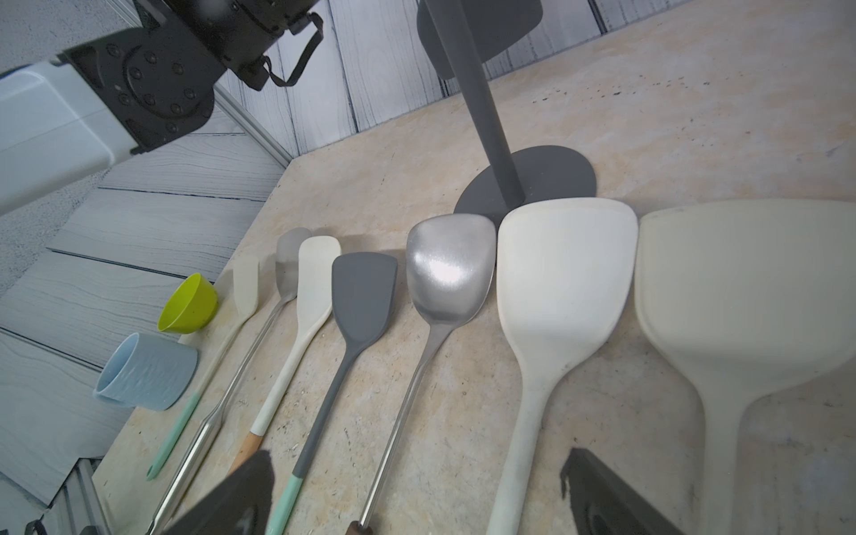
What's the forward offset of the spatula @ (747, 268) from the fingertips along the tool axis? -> 0.083m
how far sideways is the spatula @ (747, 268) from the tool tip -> right by 0.169m
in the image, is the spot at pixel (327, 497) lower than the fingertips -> yes
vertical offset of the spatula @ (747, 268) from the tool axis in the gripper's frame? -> up by 0.025m
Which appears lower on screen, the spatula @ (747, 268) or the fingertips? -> the fingertips
